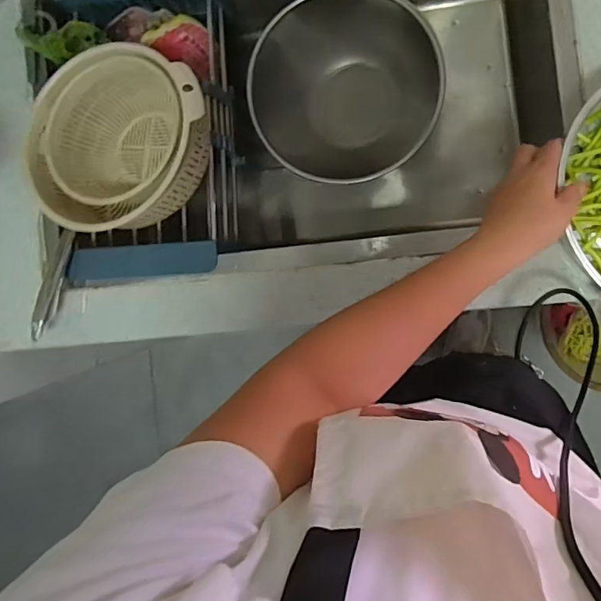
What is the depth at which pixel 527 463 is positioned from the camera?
31.4cm

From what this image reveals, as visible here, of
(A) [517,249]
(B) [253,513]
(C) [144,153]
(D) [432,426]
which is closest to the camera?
(B) [253,513]

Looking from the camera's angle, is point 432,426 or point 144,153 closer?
point 432,426

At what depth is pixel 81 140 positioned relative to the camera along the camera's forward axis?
24.61 inches

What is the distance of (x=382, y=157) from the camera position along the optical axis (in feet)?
2.165

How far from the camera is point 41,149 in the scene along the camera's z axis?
58.8cm

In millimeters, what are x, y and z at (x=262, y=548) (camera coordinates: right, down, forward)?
(-13, 105, 240)

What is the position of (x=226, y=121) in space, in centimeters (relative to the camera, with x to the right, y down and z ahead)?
(-9.1, -23.8, 63.1)

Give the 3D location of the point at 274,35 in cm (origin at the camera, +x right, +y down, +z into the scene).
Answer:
(-3.2, -35.5, 62.0)

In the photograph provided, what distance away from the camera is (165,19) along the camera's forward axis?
62.4 centimetres

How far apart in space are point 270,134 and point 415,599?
23.45 inches

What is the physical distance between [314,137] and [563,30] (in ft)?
1.211

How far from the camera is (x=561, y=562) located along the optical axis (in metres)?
0.244

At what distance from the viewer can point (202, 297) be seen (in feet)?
2.017

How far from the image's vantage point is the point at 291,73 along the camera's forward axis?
2.154 ft

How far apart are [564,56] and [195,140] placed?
0.412 m

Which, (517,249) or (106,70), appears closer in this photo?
(517,249)

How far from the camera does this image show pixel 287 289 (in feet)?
1.907

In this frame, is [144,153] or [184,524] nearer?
[184,524]

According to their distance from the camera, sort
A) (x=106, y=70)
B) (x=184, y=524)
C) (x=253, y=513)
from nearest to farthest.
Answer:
(x=184, y=524), (x=253, y=513), (x=106, y=70)

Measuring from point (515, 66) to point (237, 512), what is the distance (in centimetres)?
65.3

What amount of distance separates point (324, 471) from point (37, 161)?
51.8 cm

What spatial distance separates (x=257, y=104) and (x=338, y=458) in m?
0.527
